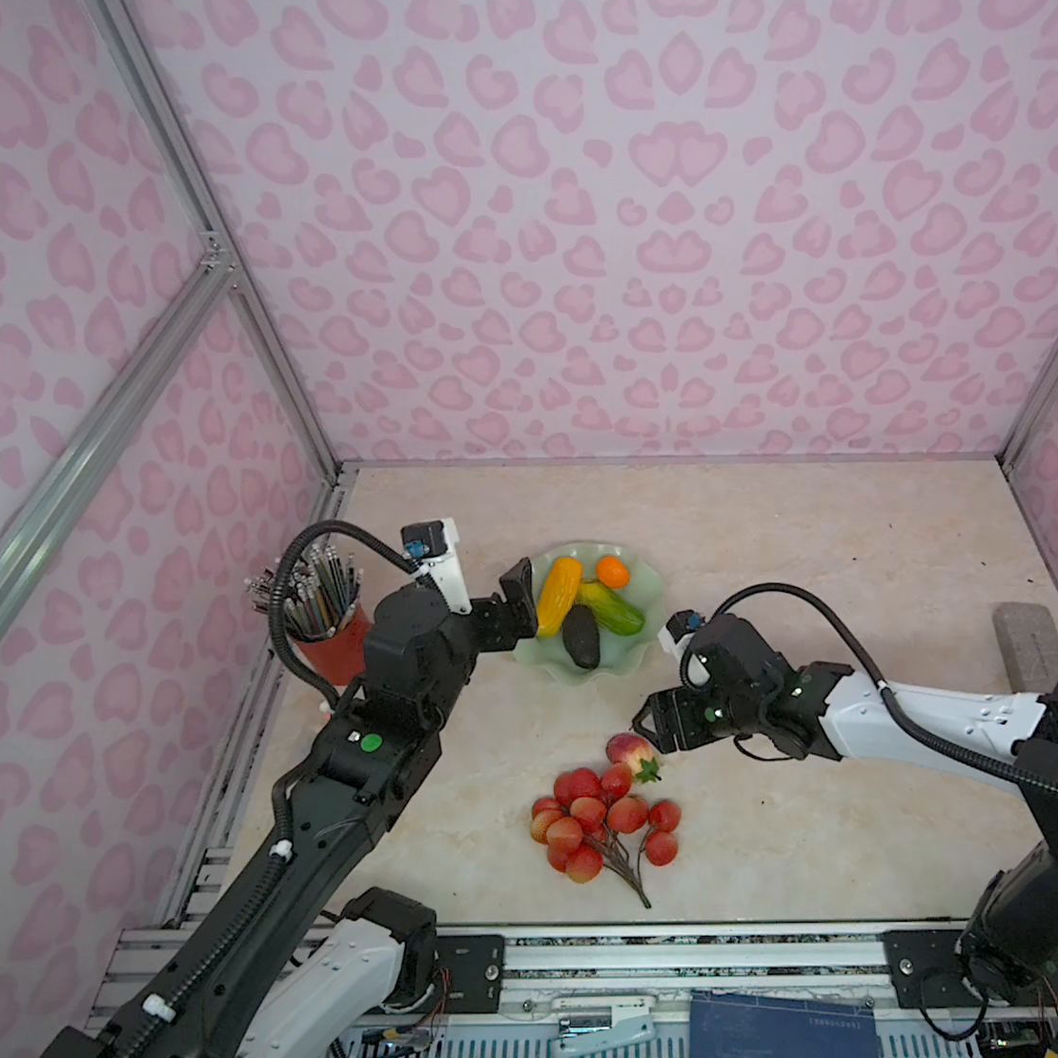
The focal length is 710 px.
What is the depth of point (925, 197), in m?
0.93
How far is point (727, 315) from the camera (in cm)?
106.4
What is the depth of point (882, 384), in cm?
115.8
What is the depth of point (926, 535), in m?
1.14
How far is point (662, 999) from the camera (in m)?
0.74
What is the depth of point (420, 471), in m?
1.23
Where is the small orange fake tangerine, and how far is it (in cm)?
(613, 572), 100.9 cm
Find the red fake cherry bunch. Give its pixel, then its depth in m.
(592, 823), 0.787 m
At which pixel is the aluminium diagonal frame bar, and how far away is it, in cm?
(205, 284), 89.3 cm
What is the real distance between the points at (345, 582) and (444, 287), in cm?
43.8
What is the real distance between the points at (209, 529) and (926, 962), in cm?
100.4
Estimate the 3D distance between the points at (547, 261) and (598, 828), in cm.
73.8
